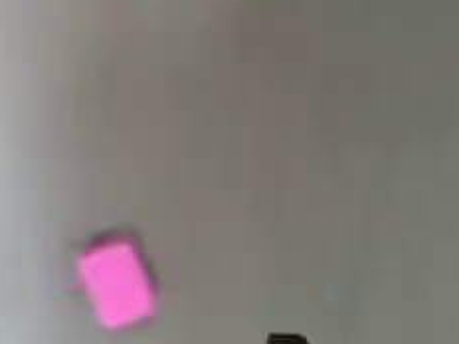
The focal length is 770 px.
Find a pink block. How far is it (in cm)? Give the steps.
Location: (109, 267)
Edge pixels: (99, 242), (134, 322)
Span in the image = √((134 - 99)² + (322 - 242)²) = 87 px
Real span ≈ 3.6 cm
Depth = focal length × real span / span in the image = 770 × 3.6 / 87 = 31.9 cm
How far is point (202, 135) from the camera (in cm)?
32.2
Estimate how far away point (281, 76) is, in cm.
31.9
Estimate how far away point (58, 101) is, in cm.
32.2
